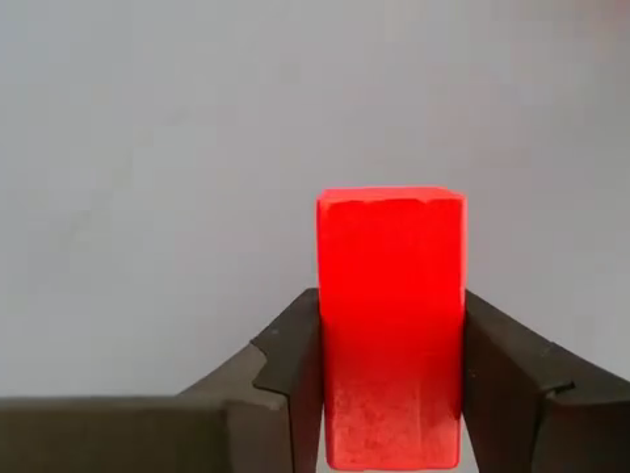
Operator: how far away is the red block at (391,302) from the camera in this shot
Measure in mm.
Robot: 86 millimetres
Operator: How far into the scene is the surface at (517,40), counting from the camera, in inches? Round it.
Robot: 9 inches
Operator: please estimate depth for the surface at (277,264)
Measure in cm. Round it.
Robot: 18 centimetres
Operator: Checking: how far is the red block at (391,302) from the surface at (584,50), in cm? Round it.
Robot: 25 centimetres
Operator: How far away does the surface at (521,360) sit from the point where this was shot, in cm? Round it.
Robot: 7 centimetres
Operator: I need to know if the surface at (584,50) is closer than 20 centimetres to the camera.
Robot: No
